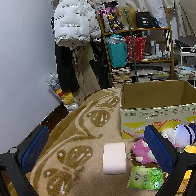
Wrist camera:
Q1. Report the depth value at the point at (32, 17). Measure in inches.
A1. Depth: 32.5 inches.

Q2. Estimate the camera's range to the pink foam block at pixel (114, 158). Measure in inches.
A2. That's 8.7 inches.

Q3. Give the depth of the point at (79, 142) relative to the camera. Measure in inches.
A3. Approximately 14.0 inches.

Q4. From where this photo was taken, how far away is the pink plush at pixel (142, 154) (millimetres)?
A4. 231 millimetres.

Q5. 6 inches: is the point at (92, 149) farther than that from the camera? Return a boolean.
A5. True

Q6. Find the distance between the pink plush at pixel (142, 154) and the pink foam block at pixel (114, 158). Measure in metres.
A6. Approximately 0.070 metres.

